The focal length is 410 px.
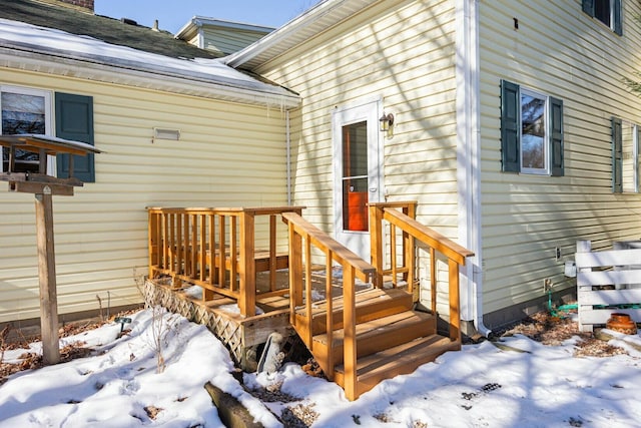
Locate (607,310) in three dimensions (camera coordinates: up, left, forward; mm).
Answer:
(-1012, -3019, 4320)

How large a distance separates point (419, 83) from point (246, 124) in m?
2.77

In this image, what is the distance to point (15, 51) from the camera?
414cm

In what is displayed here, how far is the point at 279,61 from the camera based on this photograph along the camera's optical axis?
674 cm

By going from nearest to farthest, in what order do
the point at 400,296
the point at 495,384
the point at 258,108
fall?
1. the point at 495,384
2. the point at 400,296
3. the point at 258,108

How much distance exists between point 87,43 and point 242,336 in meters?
4.43

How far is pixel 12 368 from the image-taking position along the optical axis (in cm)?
344

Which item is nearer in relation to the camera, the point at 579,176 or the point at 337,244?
the point at 337,244

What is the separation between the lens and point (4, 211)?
4.34 metres

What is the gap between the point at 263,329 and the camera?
11.1 ft

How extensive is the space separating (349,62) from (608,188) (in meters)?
4.64

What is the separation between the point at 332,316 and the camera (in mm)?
3066

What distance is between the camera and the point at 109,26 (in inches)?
301

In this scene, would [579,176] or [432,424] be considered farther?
[579,176]

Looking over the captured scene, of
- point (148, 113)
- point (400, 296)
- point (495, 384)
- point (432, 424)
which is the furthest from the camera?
point (148, 113)

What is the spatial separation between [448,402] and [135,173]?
14.5 ft

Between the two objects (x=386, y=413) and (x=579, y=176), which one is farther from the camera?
(x=579, y=176)

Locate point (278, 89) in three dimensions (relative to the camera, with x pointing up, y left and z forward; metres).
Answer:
(1.86, 0.62, 6.16)

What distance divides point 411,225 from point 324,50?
316 cm

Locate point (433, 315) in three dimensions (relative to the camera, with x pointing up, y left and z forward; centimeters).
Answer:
(-97, -108, 395)

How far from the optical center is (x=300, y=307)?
3.59 meters

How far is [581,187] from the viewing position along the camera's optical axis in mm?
5887

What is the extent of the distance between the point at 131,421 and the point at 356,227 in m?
3.47
